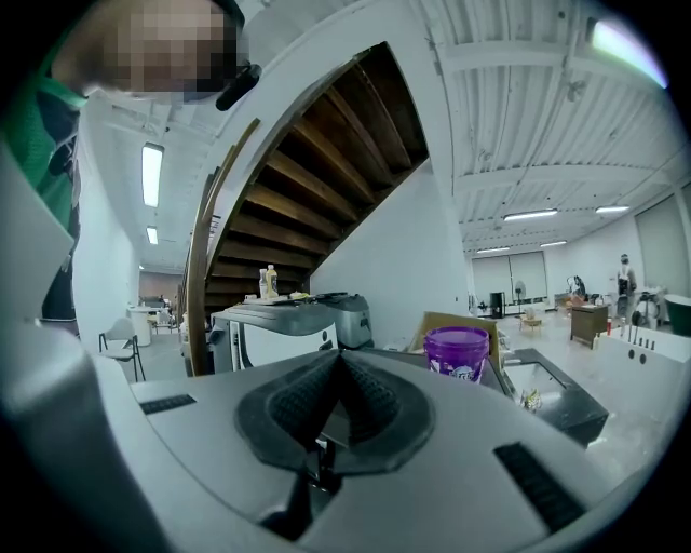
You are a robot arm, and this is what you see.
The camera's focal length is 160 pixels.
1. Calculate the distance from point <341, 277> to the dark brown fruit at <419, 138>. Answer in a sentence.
No dark brown fruit in view, so I can't say.
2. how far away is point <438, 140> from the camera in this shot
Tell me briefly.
Roughly 1.10m.
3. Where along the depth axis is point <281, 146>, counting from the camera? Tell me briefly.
Estimated at 0.91m.
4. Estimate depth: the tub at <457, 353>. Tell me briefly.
0.31m or so.
